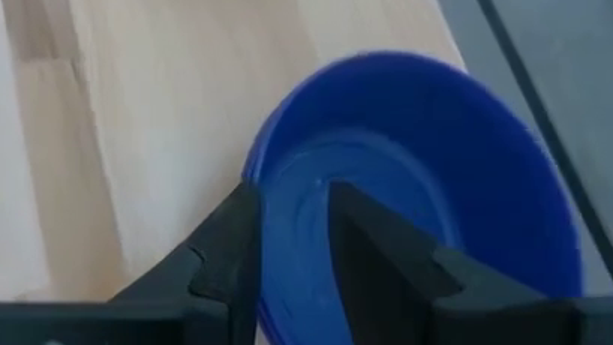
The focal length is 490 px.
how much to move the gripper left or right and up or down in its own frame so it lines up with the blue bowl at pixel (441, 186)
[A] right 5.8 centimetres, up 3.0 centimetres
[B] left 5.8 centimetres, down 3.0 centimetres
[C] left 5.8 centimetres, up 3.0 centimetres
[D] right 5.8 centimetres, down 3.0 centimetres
D
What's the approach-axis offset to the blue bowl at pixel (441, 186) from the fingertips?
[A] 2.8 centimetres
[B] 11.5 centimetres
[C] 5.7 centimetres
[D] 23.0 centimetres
C
